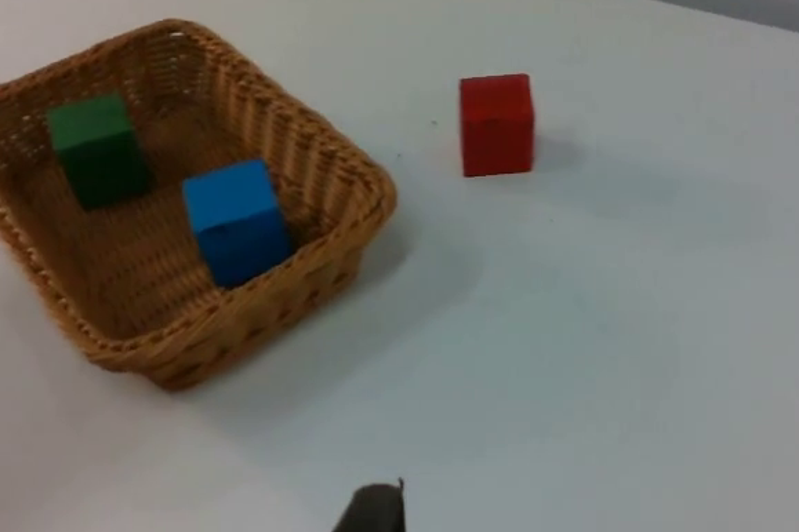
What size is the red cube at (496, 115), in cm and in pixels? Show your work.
True size ≈ 6.5 cm
Edges: (496, 76), (498, 173)
Size in the image = √((498 - 496)² + (173 - 76)²) = 97 px
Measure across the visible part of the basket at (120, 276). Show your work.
True size ≈ 19.8 cm
Edges: (30, 280), (303, 104)
Size in the image = √((303 - 30)² + (280 - 104)²) = 325 px
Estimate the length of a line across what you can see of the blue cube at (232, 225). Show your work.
True size ≈ 4.9 cm
Edges: (196, 238), (278, 210)
Size in the image = √((278 - 196)² + (238 - 210)²) = 87 px
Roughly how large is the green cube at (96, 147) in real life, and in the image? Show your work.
True size ≈ 6.9 cm
Edges: (79, 102), (117, 202)
Size in the image = √((117 - 79)² + (202 - 102)²) = 107 px
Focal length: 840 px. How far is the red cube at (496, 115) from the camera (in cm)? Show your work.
Depth = focal length × true size / size in the image = 840 × 6.5 / 97 = 56.3 cm
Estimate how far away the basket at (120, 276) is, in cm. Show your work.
Depth = focal length × true size / size in the image = 840 × 19.8 / 325 = 51.2 cm
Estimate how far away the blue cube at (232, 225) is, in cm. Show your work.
Depth = focal length × true size / size in the image = 840 × 4.9 / 87 = 47.3 cm
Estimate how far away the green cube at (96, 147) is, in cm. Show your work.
Depth = focal length × true size / size in the image = 840 × 6.9 / 107 = 54.2 cm
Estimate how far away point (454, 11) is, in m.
0.736
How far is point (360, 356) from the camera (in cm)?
49.2
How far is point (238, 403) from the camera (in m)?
0.475
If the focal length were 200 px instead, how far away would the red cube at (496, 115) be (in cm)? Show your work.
Depth = focal length × true size / size in the image = 200 × 6.5 / 97 = 13.4 cm
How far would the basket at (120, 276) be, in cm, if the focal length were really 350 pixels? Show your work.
Depth = focal length × true size / size in the image = 350 × 19.8 / 325 = 21.3 cm
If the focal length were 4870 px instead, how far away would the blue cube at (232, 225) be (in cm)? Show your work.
Depth = focal length × true size / size in the image = 4870 × 4.9 / 87 = 274.3 cm
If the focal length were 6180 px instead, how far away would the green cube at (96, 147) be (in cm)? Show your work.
Depth = focal length × true size / size in the image = 6180 × 6.9 / 107 = 398.5 cm
